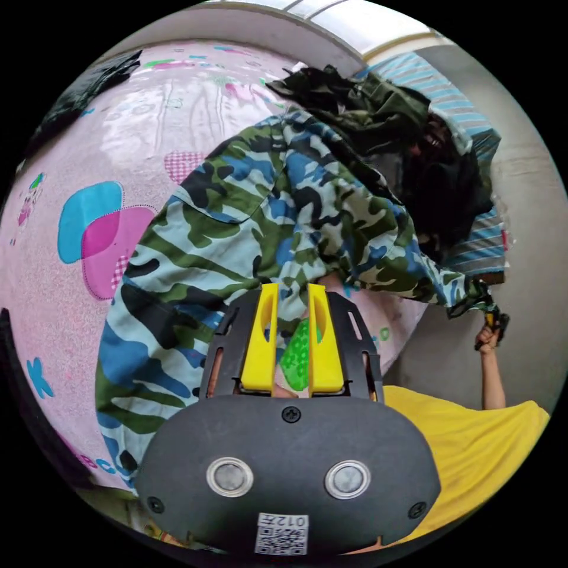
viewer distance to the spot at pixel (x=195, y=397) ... 16.5cm.
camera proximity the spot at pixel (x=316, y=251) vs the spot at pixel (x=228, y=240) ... The spot at pixel (x=228, y=240).
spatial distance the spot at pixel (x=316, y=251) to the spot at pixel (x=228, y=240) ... 15.2cm.
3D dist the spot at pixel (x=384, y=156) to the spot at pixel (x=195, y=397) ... 79.9cm.
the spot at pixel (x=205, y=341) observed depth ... 18.0cm.
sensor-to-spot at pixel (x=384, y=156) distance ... 41.2cm.
